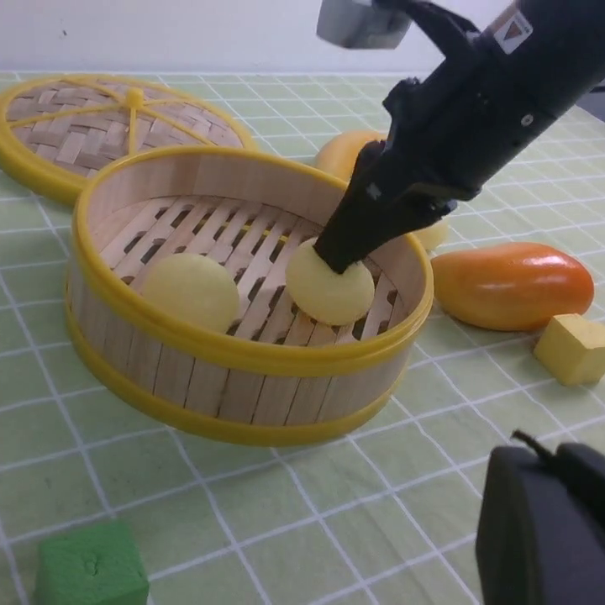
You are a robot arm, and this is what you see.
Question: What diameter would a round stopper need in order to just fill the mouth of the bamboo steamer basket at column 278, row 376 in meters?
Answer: 0.207 m.

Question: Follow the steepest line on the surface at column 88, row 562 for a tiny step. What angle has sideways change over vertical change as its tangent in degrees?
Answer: 89 degrees.

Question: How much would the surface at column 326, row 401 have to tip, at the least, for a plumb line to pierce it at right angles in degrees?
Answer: 88 degrees.

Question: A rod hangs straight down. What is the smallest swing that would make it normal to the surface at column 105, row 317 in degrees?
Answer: 87 degrees.

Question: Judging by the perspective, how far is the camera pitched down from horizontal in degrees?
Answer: 33 degrees.

